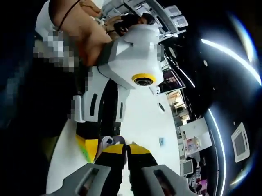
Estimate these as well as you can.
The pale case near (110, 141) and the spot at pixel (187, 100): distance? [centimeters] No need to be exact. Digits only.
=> 591
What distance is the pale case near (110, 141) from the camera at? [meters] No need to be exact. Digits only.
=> 0.11
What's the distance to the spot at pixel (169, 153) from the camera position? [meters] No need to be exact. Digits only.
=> 0.44
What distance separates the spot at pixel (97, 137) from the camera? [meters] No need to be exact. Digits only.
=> 0.10
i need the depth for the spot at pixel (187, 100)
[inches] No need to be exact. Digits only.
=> 181
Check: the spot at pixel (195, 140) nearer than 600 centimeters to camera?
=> yes
